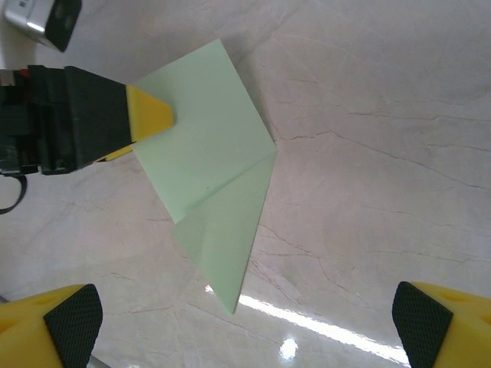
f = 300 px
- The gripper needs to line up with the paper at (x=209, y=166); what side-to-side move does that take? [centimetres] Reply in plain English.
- The horizontal offset in the image from the tool tip to the paper at (x=209, y=166) is 2.6 centimeters to the left.
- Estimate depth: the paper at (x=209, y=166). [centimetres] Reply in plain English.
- From where the picture was taken, the paper at (x=209, y=166) is about 22.4 centimeters away.
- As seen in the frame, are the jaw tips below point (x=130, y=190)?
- Yes.
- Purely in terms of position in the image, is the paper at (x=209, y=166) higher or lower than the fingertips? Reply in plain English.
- The paper at (x=209, y=166) is higher in the image.
